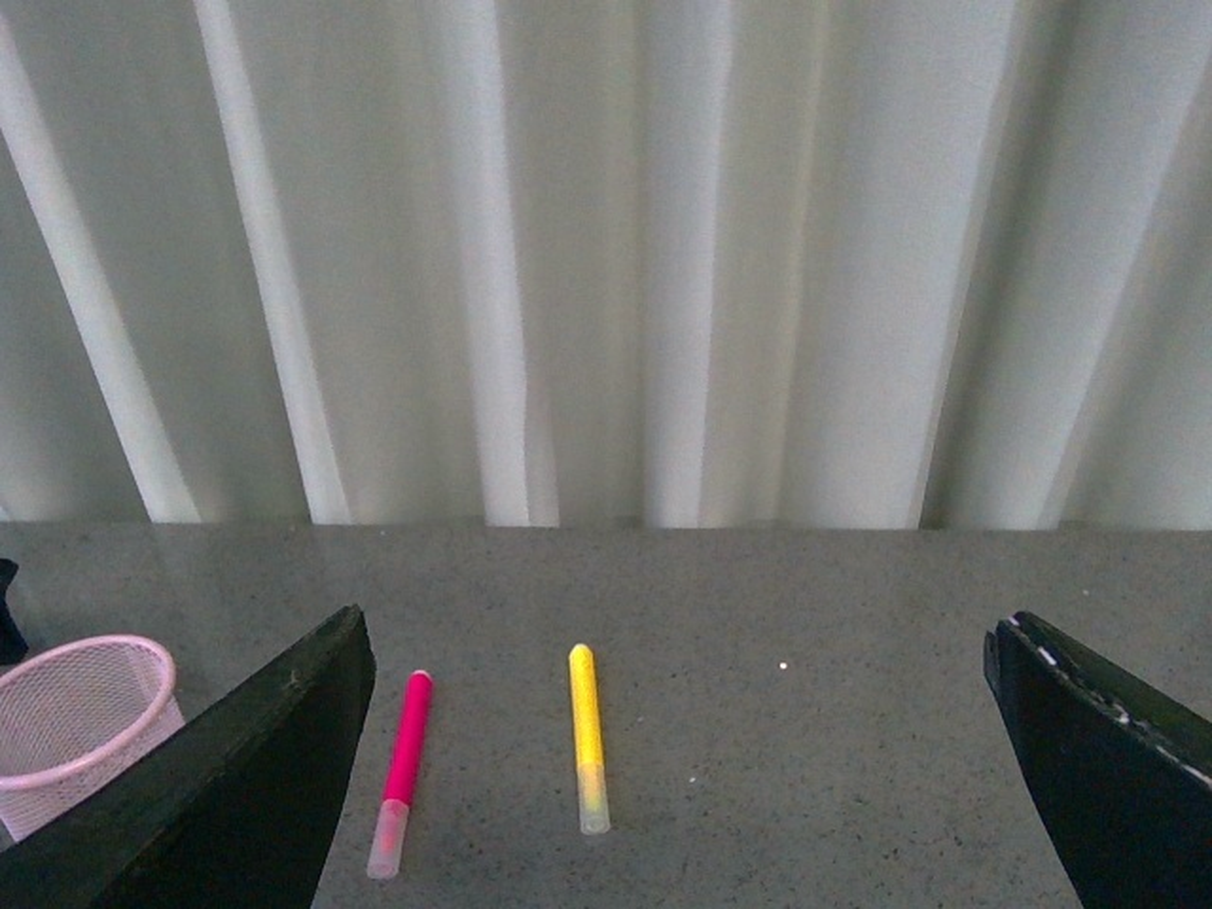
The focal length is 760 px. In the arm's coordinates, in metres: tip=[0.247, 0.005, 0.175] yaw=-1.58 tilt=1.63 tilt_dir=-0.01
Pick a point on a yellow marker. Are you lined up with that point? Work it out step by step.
Yellow marker: pixel (589, 737)
Going straight down, the gripper lands: below the picture
Gap right in the picture ≈ -0.027 m
Gap up in the picture ≈ 0.237 m
Picture right, in the arm's axes = (cos(yaw), sin(yaw)) = (cos(-1.58), sin(-1.58)) = (-0.009, -1.000)
Picture up, in the arm's axes = (-sin(yaw), cos(yaw)) = (1.000, -0.009)
Move = gap right × picture right + gap up × picture up = -0.027 × (-0.009, -1.000) + 0.237 × (1.000, -0.009) = (0.237, 0.025) m
Target = tip + move = (0.247, 0.005) + (0.237, 0.025) = (0.484, 0.030) m
Length of the move = √(0.237² + 0.025²) = 0.238 m
Lined up (within 0.02 m)? 0.238 ≥ 0.02, so no
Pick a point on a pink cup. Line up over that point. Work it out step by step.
Pink cup: pixel (76, 730)
Going straight down, the gripper lands: below the picture
Gap right in the picture ≈ -0.284 m
Gap up in the picture ≈ 0.194 m
Picture right, in the arm's axes = (cos(yaw), sin(yaw)) = (cos(-1.58), sin(-1.58)) = (-0.009, -1.000)
Picture up, in the arm's axes = (-sin(yaw), cos(yaw)) = (1.000, -0.009)
Move = gap right × picture right + gap up × picture up = -0.284 × (-0.009, -1.000) + 0.194 × (1.000, -0.009) = (0.197, 0.282) m
Target = tip + move = (0.247, 0.005) + (0.197, 0.282) = (0.444, 0.287) m
Length of the move = √(0.197² + 0.282²) = 0.344 m
Lined up already (within 0.02 m)? 0.344 ≥ 0.02, so no
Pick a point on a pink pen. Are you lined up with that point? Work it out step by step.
Pink pen: pixel (396, 766)
Going straight down, the gripper lands: below the picture
Gap right in the picture ≈ -0.135 m
Gap up in the picture ≈ 0.217 m
Picture right, in the arm's axes = (cos(yaw), sin(yaw)) = (cos(-1.58), sin(-1.58)) = (-0.009, -1.000)
Picture up, in the arm's axes = (-sin(yaw), cos(yaw)) = (1.000, -0.009)
Move = gap right × picture right + gap up × picture up = -0.135 × (-0.009, -1.000) + 0.217 × (1.000, -0.009) = (0.218, 0.133) m
Target = tip + move = (0.247, 0.005) + (0.218, 0.133) = (0.465, 0.138) m
Length of the move = √(0.218² + 0.133²) = 0.255 m
Lined up (within 0.02 m)? 0.255 ≥ 0.02, so no
